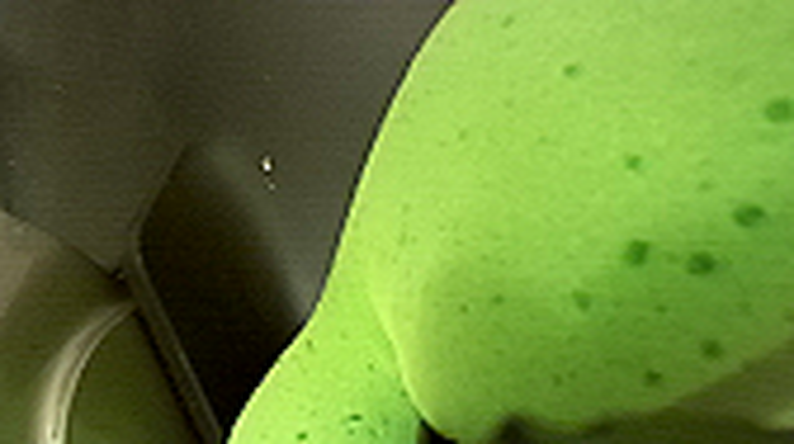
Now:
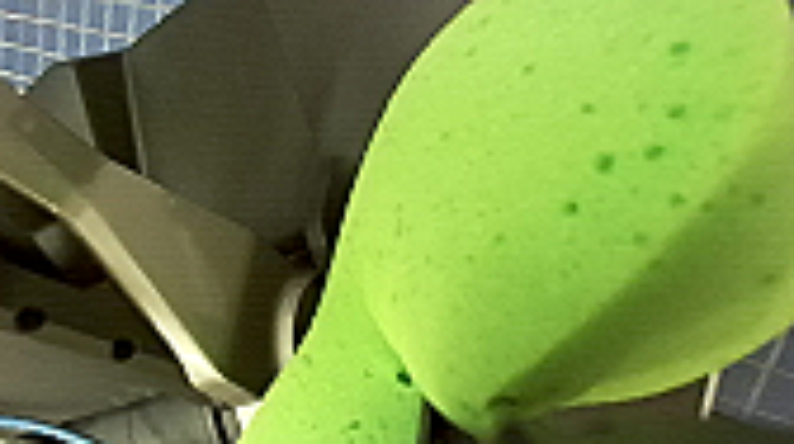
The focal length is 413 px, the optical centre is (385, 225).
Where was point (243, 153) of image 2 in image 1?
[115, 141]
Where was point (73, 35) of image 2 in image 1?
out of view
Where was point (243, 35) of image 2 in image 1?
out of view
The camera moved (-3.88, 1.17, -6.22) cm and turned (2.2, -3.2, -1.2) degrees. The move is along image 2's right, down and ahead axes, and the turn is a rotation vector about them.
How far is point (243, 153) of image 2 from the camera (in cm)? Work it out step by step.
In image 1: (115, 141)
Lens distortion: small
With the camera's turn undone = (115, 141) rotated by (-2.2, 3.2, 1.2) degrees = (150, 155)
Shift in x = 150 - 243 = -93 px
Pixels from centre = 150 - 385 = -235 px
Depth = (focal length · move right - pixels from centre · move ahead) / shift = (413 · (-3.88) - (-235) · (-6.22)) / (-93) = (-1602.44 - 1461.7) / (-93) = -3064.14 / (-93) = 32.9 cm
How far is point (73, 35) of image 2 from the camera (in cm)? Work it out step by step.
In image 1: out of view, so can't triangulate
Estimated depth ≈ 68.9 cm
